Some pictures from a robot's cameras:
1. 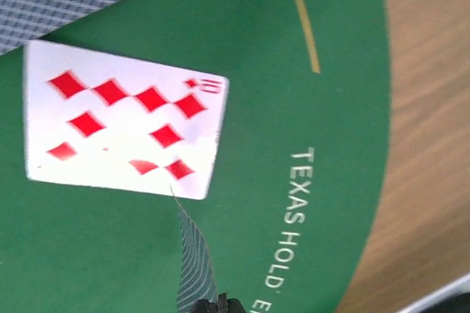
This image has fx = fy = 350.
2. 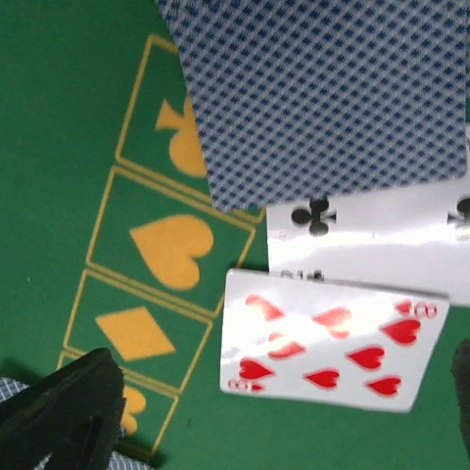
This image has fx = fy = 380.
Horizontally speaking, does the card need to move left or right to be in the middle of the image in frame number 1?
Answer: right
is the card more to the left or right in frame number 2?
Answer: right
